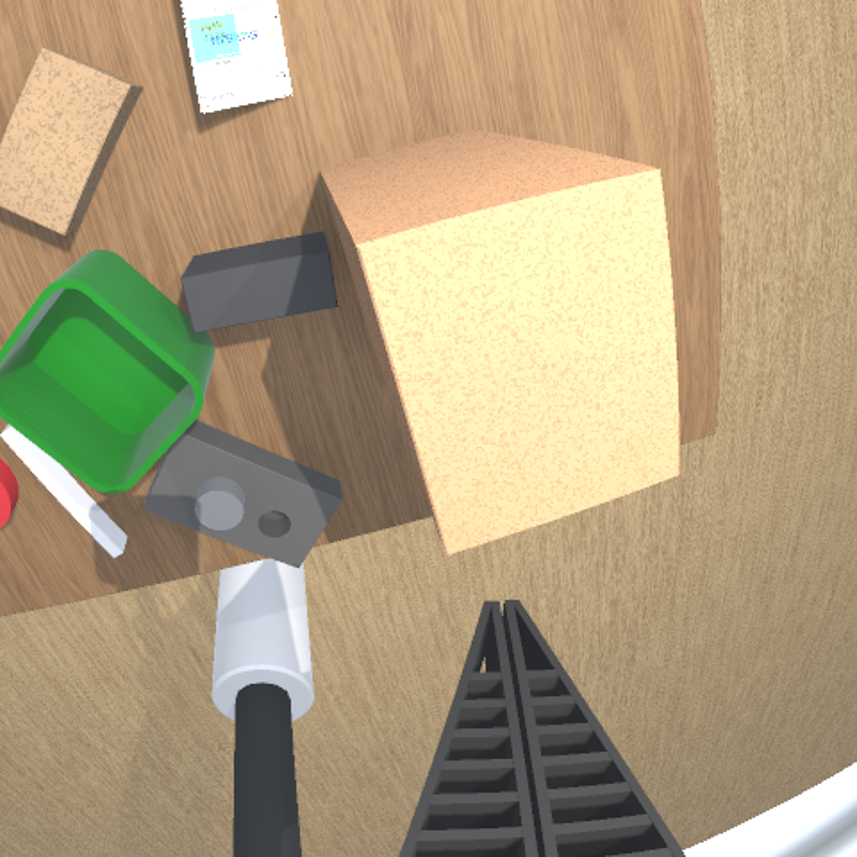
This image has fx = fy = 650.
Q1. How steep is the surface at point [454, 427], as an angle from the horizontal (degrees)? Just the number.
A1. 0

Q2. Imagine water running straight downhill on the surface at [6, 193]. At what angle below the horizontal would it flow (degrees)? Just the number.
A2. 0

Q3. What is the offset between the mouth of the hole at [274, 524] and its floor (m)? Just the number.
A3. 0.021

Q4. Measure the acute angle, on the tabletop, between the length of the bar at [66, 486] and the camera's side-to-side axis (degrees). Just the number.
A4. 63

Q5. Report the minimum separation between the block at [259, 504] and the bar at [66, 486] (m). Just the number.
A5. 0.041

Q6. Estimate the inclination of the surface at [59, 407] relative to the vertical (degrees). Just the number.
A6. 0

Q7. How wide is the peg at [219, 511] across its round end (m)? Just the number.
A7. 0.031

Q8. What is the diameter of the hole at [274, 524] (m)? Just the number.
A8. 0.022

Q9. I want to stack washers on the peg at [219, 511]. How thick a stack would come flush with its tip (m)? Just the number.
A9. 0.016

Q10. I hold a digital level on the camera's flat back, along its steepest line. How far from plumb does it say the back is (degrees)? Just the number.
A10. 59

